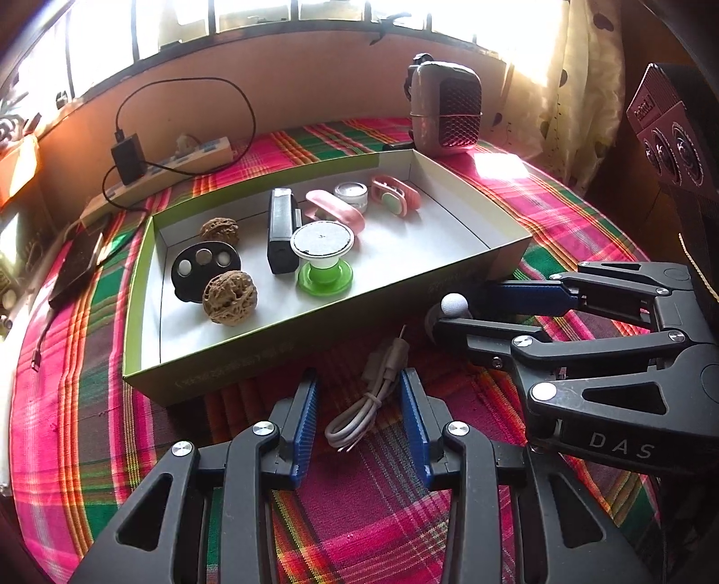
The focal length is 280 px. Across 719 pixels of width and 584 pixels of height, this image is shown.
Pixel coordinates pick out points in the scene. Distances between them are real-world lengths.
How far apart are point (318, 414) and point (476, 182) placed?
0.287 m

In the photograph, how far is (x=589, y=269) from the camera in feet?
0.375

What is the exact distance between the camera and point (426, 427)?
78mm

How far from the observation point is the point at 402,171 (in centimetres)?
24.5

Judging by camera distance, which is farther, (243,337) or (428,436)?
(243,337)

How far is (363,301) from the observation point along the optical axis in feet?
0.391

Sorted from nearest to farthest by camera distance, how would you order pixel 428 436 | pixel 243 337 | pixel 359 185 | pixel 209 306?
1. pixel 428 436
2. pixel 243 337
3. pixel 209 306
4. pixel 359 185

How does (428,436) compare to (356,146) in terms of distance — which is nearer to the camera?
(428,436)

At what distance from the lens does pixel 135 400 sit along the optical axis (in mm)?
113

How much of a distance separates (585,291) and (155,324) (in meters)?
0.242

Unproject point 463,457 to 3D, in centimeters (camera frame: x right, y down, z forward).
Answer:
(2.9, 4.2, 6.4)

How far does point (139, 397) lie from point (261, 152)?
0.353 m

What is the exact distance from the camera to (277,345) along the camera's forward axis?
0.116 meters

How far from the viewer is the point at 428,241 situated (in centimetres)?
19.5

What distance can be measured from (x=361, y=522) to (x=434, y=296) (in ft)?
0.382

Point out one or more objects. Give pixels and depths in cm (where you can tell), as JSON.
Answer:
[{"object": "box", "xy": [288, 346], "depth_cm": 11.9}, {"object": "coiled cable", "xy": [366, 404]}]

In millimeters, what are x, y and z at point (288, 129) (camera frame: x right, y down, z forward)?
(-128, -315, 412)

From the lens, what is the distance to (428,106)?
256 millimetres
